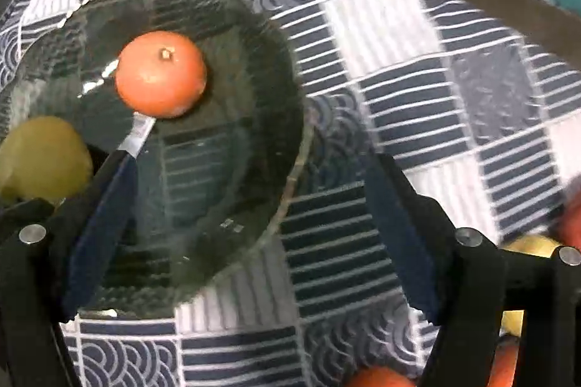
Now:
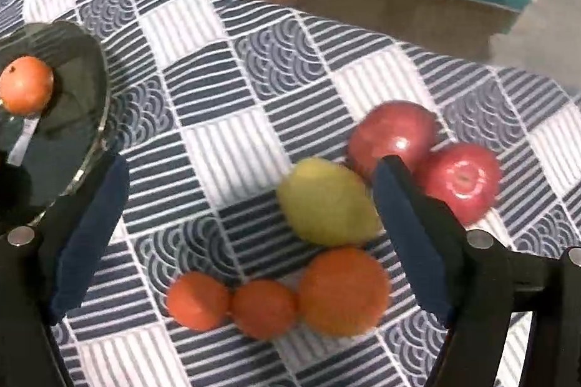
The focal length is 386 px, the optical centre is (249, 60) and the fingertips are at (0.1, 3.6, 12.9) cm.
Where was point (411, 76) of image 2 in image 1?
out of view
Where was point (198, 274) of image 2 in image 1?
[374, 364]
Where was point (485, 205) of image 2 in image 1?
out of view
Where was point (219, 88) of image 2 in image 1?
[430, 122]
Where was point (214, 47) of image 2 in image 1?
[428, 65]
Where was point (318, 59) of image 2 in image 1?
[536, 102]
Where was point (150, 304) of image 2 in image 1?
out of view
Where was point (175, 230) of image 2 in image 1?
[358, 312]
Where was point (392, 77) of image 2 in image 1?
out of view
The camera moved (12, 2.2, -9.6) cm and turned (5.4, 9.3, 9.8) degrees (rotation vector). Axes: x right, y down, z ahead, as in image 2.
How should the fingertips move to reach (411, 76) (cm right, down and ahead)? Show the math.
Match in image 1: out of view, so can't triangulate
Depth by eye ≈ 33.9 cm
Right of the camera ≈ 15.2 cm
Down from the camera ≈ 1.5 cm
From the fingertips = (right, down, depth) − fingertips = (15.2, 1.5, 33.9) − (0.1, 3.6, 12.9) = (15.1, -2.1, 21.0) cm
Between the fingers? no
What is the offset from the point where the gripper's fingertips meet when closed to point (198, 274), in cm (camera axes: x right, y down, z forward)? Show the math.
Match in image 1: (374, 364)
Lens distortion: too large to triangulate
Depth by eye ≈ 24.0 cm
Right of the camera ≈ -3.6 cm
Down from the camera ≈ 15.1 cm
From the fingertips = (right, down, depth) − fingertips = (-3.6, 15.1, 24.0) − (0.1, 3.6, 12.9) = (-3.7, 11.5, 11.1) cm
Between the fingers? no
